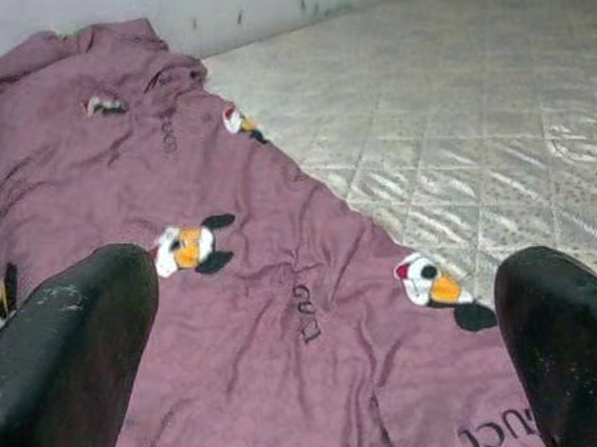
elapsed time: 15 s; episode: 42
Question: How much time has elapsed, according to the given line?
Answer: 15 s

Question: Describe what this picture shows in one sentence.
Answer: A purple cloth with cartoon-like faces and dark lettering lies rumpled over a pale, shiny quilted surface, with two dark gripper fingers in the foreground.

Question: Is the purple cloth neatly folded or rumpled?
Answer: The purple cloth is rumpled.

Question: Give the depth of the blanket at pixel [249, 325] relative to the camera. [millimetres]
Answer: 591

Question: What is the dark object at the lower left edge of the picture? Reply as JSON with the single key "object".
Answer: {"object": "gripper finger"}

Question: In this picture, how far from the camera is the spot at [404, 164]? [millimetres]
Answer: 847

